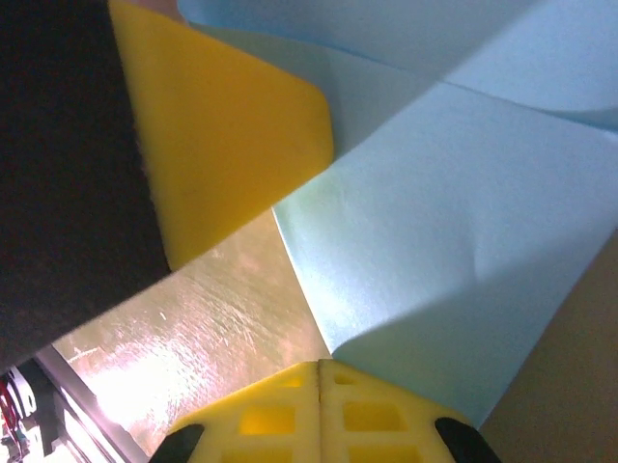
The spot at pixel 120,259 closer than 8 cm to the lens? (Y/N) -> Y.
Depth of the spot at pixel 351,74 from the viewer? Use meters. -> 0.073 m.
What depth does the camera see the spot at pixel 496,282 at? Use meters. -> 0.065 m.
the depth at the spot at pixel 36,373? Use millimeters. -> 250 mm.
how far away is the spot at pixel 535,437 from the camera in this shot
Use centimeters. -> 6.7 cm.
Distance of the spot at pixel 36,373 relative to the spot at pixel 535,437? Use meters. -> 0.296 m.
